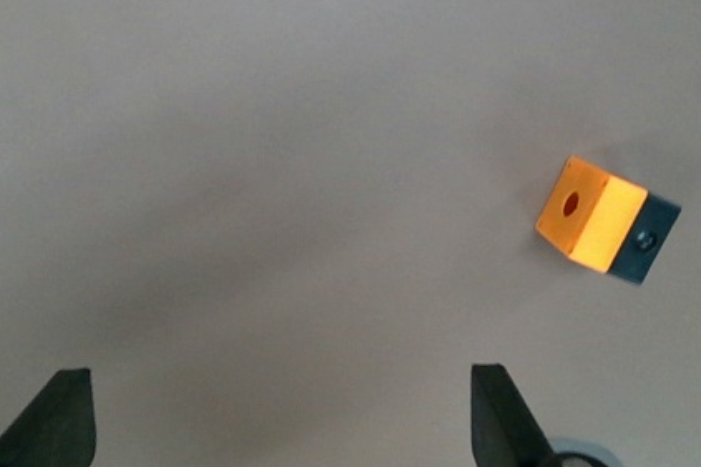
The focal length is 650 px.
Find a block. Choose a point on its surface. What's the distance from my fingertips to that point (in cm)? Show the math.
Where the fingertips would meet: pixel (282, 376), depth ≈ 16.4 cm
Block: pixel (598, 218), depth ≈ 48.2 cm
Ahead = object depth − fingertip depth = 48.2 − 16.4 = 31.8 cm
Right of the fingertips ≈ 21.7 cm
Down from the fingertips ≈ -0.2 cm
Distance = √(ahead² + right² + down²) = √(31.8² + 21.7² + (-0.2)²) = 38.5 cm
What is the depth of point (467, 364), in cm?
58.4
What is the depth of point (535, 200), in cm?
55.5
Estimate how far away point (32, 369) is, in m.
0.562
